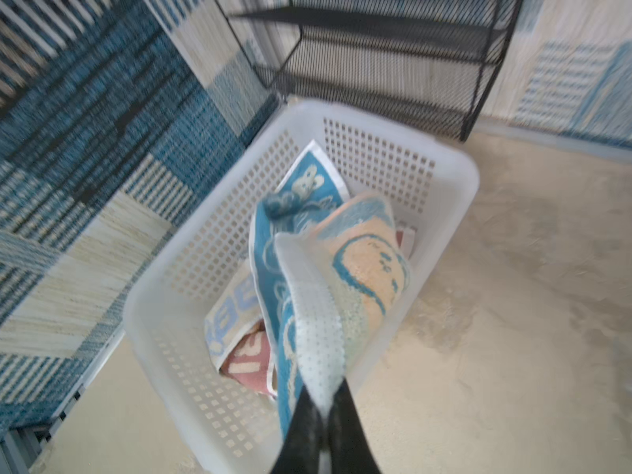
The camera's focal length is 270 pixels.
Q: how far away is the surface at <197, 447> from the camera in this shot
A: 223 mm
Q: how far away is the surface at <156, 315> from the camera in this shot
A: 322 mm
Q: how far away is the surface at <212, 150> from the camera in this shot
A: 526 mm
